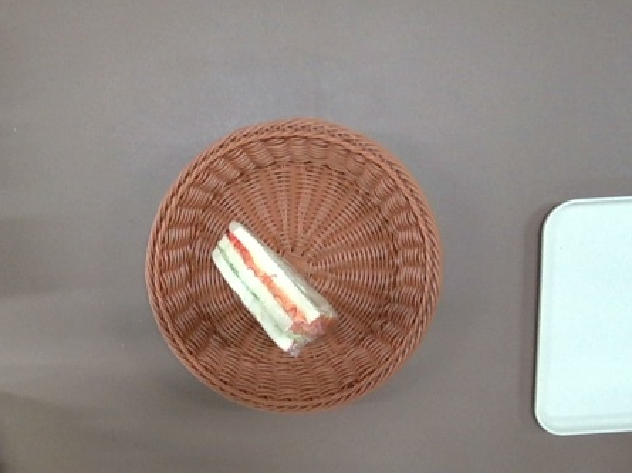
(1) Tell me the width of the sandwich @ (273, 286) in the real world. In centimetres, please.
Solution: 5.6 centimeters.
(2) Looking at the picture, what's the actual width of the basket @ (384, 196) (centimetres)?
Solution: 29.3 centimeters.
